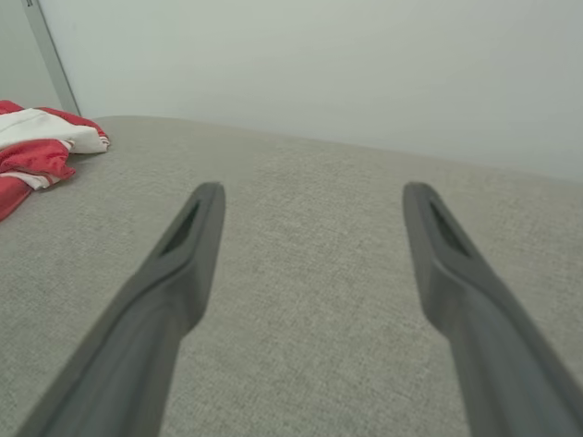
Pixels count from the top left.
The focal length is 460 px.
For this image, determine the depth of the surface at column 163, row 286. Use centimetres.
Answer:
Roughly 8.1 cm from the viewpoint.
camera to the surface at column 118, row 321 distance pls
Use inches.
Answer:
3.0 in from the camera.
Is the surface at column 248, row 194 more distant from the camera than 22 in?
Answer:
No.
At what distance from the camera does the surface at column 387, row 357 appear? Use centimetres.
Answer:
The camera is 21.6 cm from the surface at column 387, row 357.
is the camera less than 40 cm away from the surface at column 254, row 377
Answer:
Yes.
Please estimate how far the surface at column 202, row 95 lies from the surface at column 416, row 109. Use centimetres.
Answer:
Approximately 37.1 cm.
